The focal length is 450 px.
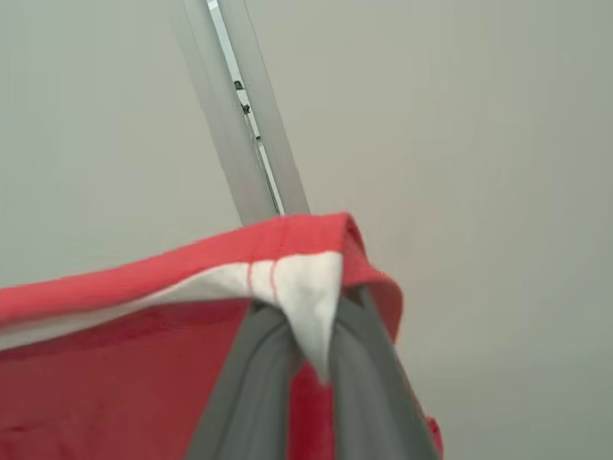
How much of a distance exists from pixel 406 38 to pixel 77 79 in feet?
1.192

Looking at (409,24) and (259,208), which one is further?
(259,208)

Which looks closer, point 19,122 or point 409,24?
point 409,24

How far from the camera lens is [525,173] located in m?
0.409

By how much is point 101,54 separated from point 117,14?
0.048 m

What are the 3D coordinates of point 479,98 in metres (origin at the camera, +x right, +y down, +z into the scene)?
(0.155, -0.117, 0.400)

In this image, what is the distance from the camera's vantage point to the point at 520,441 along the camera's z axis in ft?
1.607

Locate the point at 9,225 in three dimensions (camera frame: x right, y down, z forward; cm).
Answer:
(-39.2, -0.5, 58.9)

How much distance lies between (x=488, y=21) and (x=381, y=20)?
0.091m

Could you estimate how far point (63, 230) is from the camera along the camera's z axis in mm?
565

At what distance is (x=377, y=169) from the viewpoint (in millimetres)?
445

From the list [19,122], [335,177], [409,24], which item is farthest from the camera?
[19,122]

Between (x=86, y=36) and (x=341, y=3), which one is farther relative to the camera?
(x=86, y=36)

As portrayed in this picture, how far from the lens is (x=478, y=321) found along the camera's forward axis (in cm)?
46.4

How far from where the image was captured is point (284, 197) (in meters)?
0.480

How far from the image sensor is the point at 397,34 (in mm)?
402

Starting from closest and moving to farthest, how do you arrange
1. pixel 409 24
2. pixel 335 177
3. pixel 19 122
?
pixel 409 24 < pixel 335 177 < pixel 19 122

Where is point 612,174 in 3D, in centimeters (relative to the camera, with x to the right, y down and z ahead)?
(26.4, -4.8, 38.9)

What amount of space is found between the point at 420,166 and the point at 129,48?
0.329 meters

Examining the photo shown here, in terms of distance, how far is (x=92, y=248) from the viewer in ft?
1.842

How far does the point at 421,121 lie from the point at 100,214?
38.6cm

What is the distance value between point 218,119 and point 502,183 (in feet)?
0.937

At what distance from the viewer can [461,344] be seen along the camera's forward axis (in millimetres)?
477
